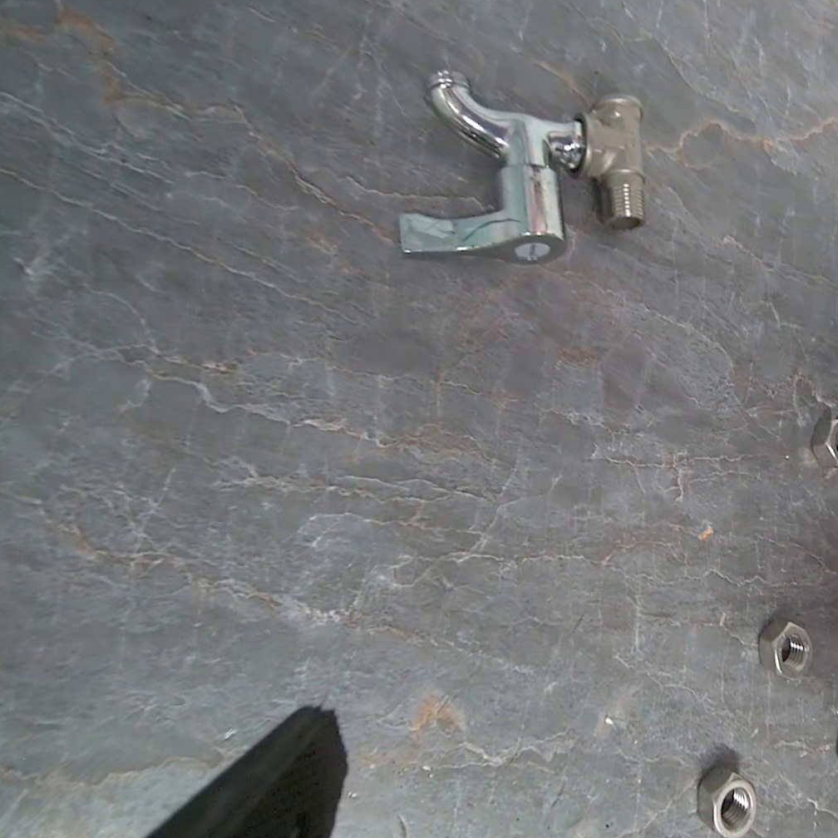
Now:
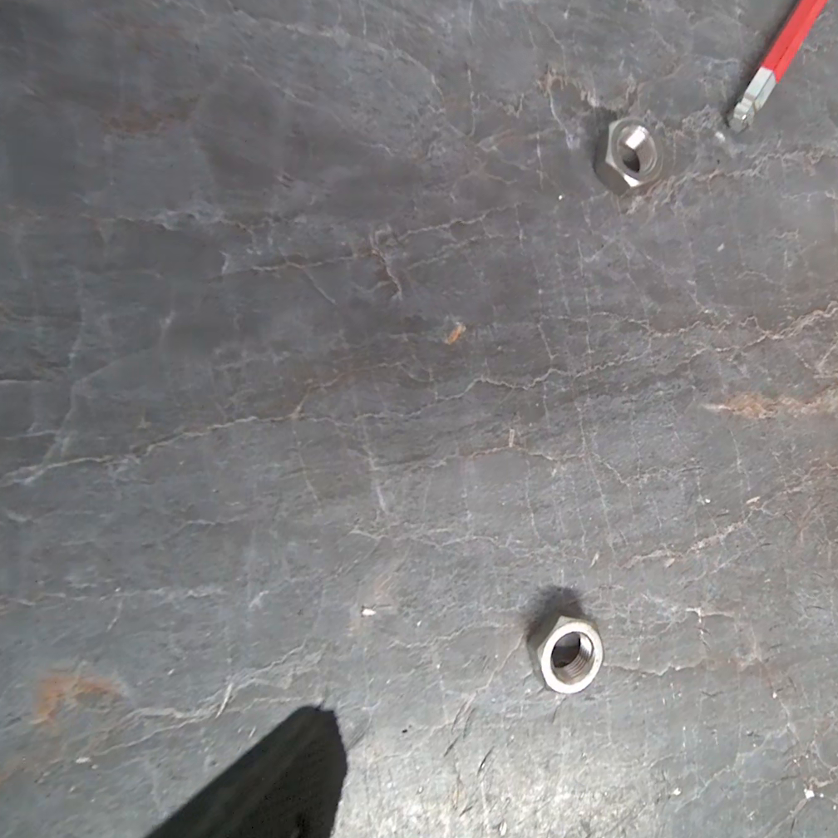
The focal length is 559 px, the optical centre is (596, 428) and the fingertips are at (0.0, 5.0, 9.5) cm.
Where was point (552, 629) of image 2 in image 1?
[725, 781]
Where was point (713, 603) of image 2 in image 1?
[827, 802]
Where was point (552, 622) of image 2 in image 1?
[724, 775]
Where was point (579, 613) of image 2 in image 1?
[740, 774]
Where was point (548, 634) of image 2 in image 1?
[722, 784]
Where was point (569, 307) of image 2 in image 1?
[777, 534]
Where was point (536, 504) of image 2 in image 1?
[727, 675]
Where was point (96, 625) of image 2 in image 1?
[461, 672]
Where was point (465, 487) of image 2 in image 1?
[686, 647]
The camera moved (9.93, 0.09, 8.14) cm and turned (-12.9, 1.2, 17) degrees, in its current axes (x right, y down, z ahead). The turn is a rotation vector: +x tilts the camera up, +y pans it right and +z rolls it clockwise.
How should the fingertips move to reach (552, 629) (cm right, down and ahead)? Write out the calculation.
Match in image 1: (725, 781)
Lens distortion: small
Without the rotation = (725, 781) rotated by (12.9, -1.2, -17) degrees = (771, 581)
Shift in x = 771 - 552 = 219 px
Pixels from centre = 771 - 596 = 175 px
Depth = (focal length · move right - pixels from centre · move ahead) / shift = (559 · 9.93 - 175 · 8.14) / 219 = (5550.87 - 1424.5) / 219 = 4126.37 / 219 = 18.8 cm
Right of the camera ≈ -1.5 cm
Down from the camera ≈ 6.4 cm
From the fingertips = (right, down, depth) - fingertips = (-1.5, 6.4, 18.8) - (0.0, 5.0, 9.5) = (-1.5, 1.4, 9.3) cm
Between the fingers? no
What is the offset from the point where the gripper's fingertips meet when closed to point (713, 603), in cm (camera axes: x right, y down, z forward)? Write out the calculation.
Match in image 1: (827, 802)
Lens distortion: small
Without the rotation = (827, 802) rotated by (12.9, -1.2, -17) degrees = (863, 571)
Shift in x = 863 - 713 = 150 px
Pixels from centre = 863 - 596 = 267 px
Depth = (focal length · move right - pixels from centre · move ahead) / shift = (559 · 9.93 - 267 · 8.14) / 150 = (5550.87 - 2173.38) / 150 = 3377.49 / 150 = 22.5 cm
Right of the camera ≈ 4.7 cm
Down from the camera ≈ 6.6 cm
From the fingertips = (right, down, depth) - fingertips = (4.7, 6.6, 22.5) - (0.0, 5.0, 9.5) = (4.7, 1.6, 13.0) cm
Between the fingers? no
